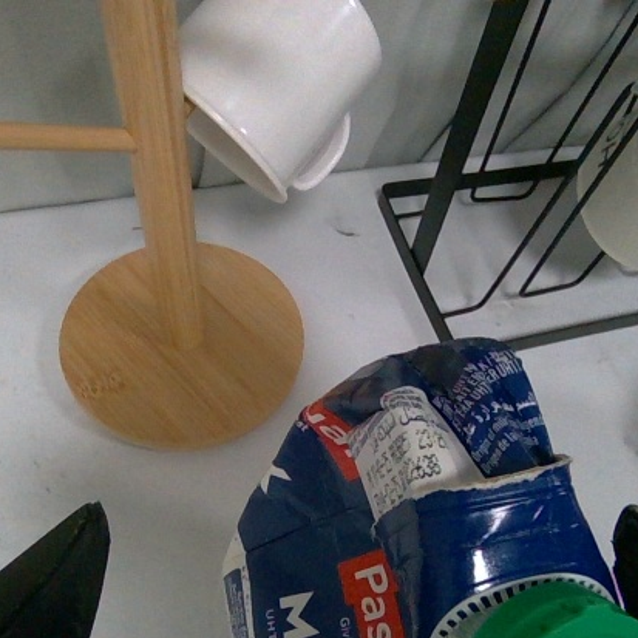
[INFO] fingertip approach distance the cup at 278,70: 6.4 inches
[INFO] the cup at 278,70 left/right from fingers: left by 0.5 inches
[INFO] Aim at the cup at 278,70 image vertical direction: up
